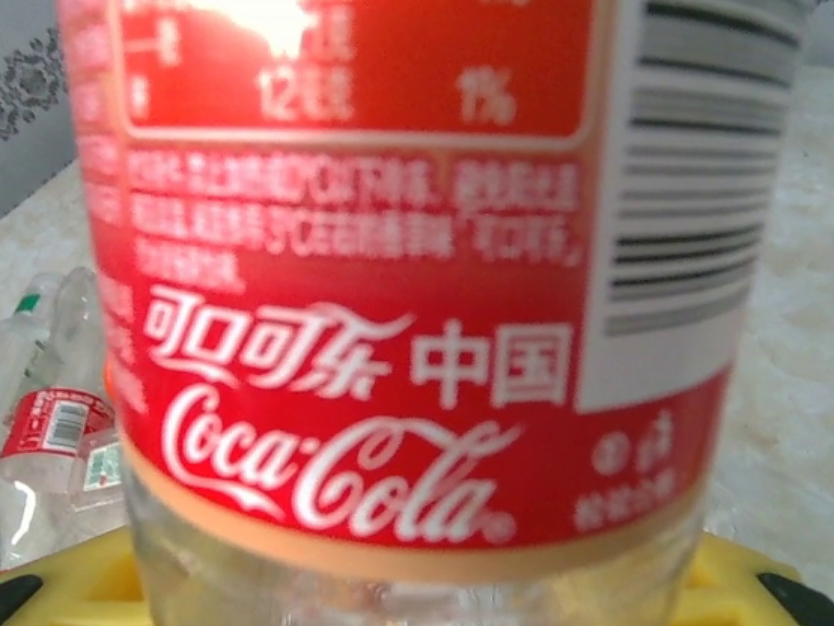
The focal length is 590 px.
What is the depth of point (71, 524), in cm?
36.4
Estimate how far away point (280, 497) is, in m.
0.053
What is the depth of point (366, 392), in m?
0.050
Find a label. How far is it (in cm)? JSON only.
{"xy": [54, 417], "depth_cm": 37.0}
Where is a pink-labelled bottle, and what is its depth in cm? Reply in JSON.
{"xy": [429, 181], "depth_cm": 4.7}
